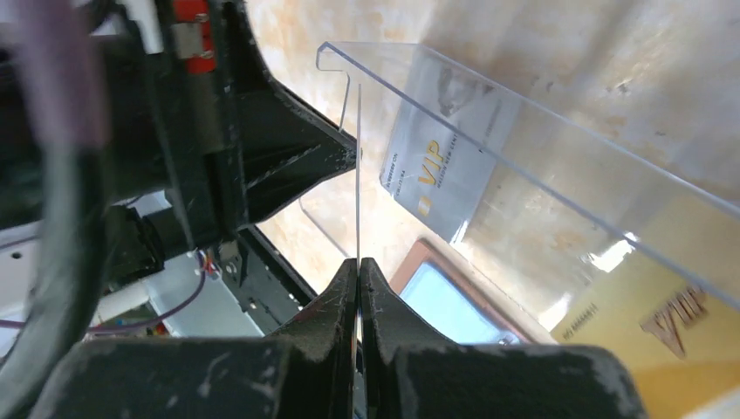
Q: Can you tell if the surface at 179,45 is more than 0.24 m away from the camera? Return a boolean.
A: False
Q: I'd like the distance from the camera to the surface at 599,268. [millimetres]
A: 177 mm
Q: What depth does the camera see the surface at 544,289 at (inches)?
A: 7.9 in
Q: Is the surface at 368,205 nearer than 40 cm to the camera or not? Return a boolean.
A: True
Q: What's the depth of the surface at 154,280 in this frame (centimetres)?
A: 81.9 cm
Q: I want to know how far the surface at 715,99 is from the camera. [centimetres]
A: 13.1 cm
